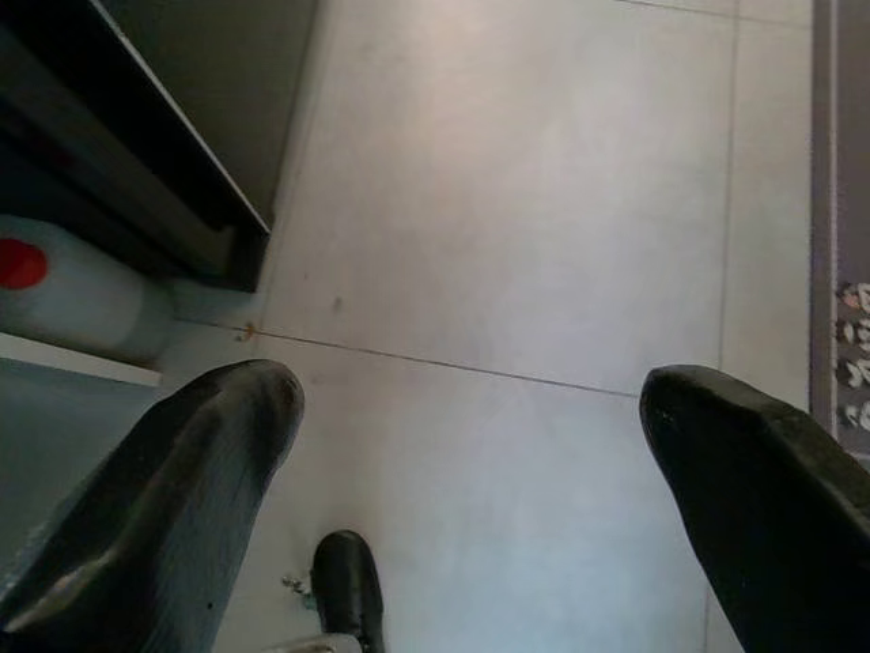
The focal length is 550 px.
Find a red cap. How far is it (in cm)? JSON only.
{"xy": [22, 261], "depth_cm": 45.6}
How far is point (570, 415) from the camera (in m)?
0.670
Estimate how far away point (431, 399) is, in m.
0.670
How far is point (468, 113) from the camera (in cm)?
74.9
